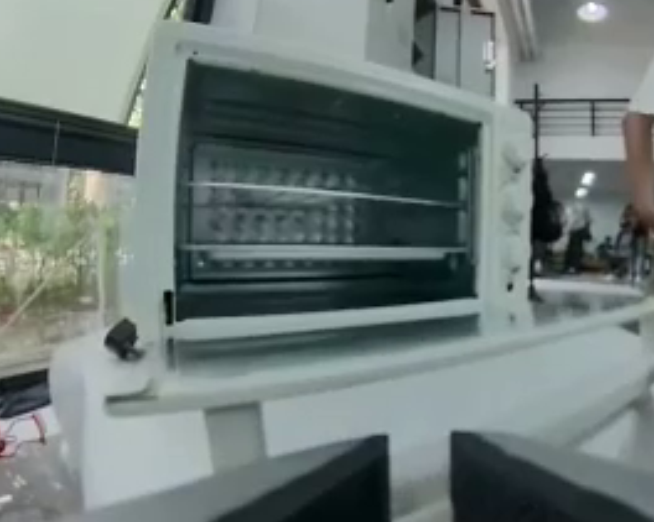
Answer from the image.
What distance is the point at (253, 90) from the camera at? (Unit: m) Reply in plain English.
0.325 m or so.

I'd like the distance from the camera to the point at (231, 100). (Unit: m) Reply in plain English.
Roughly 0.322 m from the viewpoint.

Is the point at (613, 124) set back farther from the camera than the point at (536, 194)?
yes

